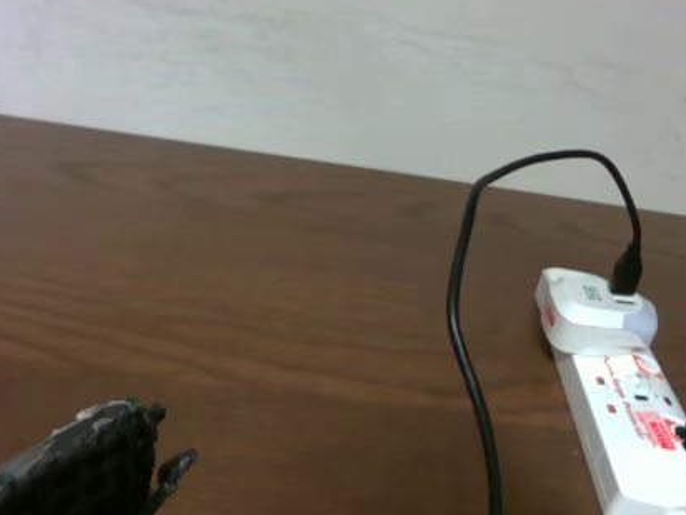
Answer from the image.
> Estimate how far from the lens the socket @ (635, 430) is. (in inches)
The camera is separated from the socket @ (635, 430) by 10.8 in.
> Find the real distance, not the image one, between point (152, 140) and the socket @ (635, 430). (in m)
Between point (152, 140) and the socket @ (635, 430), the distance is 0.573 m.
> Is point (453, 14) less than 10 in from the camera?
no
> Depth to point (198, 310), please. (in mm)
In this image, the depth of point (198, 310) is roughly 390 mm.
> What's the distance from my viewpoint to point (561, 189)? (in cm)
In camera coordinates, point (561, 189) has a depth of 60.5 cm.
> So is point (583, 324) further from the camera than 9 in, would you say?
yes
